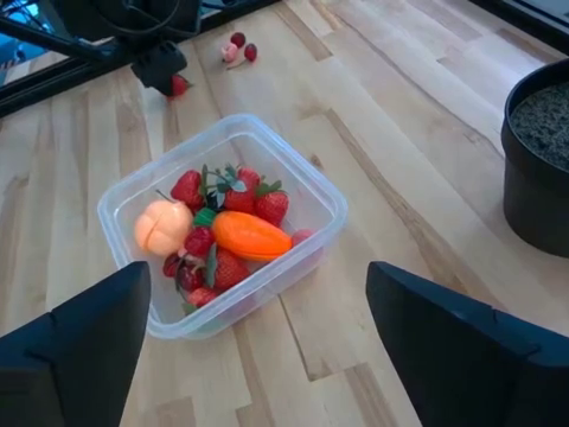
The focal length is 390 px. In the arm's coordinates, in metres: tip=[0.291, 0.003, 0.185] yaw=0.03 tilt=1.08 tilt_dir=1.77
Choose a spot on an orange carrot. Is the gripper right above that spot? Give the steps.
Orange carrot: pixel (253, 235)
Where the gripper would land: (337, 423)
Offset right in the image ≈ -0.044 m
Offset up in the image ≈ 0.134 m
Image right, in the arm's axes = (cos(yaw), sin(yaw)) = (cos(0.03), sin(0.03)) = (1.000, 0.030)
Image up, in the arm's axes = (-sin(yaw), cos(yaw)) = (-0.030, 1.000)
Move = offset right × image right + offset up × image up = -0.044 × (1.000, 0.030) + 0.134 × (-0.030, 1.000) = (-0.048, 0.133) m
Goal = tip + move = (0.291, 0.003) + (-0.048, 0.133) = (0.243, 0.136) m
Distance to move = √((-0.048)² + 0.133²) = 0.141 m
Lined up (within 0.02 m)? 0.141 ≥ 0.02, so no
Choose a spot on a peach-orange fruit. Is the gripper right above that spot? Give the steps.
Peach-orange fruit: pixel (161, 223)
Where the gripper would land: (337, 423)
Offset right in the image ≈ -0.123 m
Offset up in the image ≈ 0.156 m
Image right, in the arm's axes = (cos(yaw), sin(yaw)) = (cos(0.03), sin(0.03)) = (1.000, 0.030)
Image up, in the arm's axes = (-sin(yaw), cos(yaw)) = (-0.030, 1.000)
Move = offset right × image right + offset up × image up = -0.123 × (1.000, 0.030) + 0.156 × (-0.030, 1.000) = (-0.128, 0.152) m
Goal = tip + move = (0.291, 0.003) + (-0.128, 0.152) = (0.163, 0.155) m
Distance to move = √((-0.128)² + 0.152²) = 0.199 m
Lined up (within 0.02 m)? 0.199 ≥ 0.02, so no
